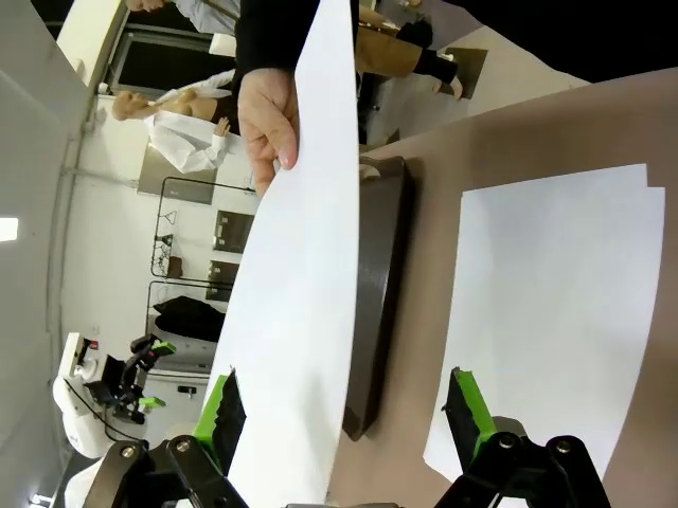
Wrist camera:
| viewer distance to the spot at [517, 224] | 32 centimeters |
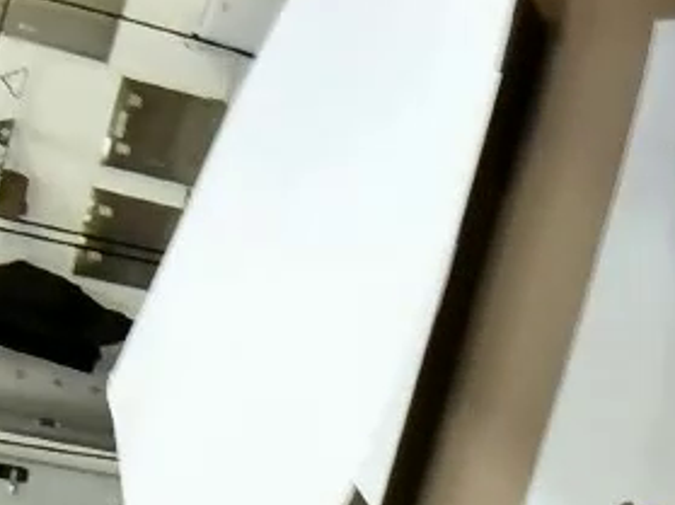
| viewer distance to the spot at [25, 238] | 419 centimeters |
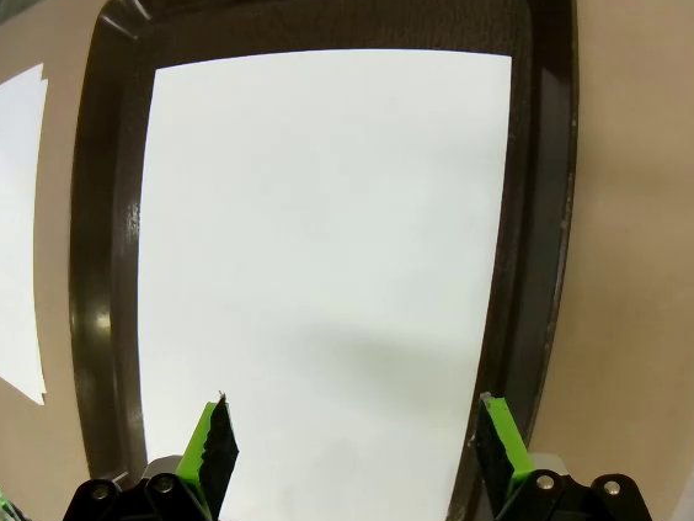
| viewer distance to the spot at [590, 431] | 18 centimeters |
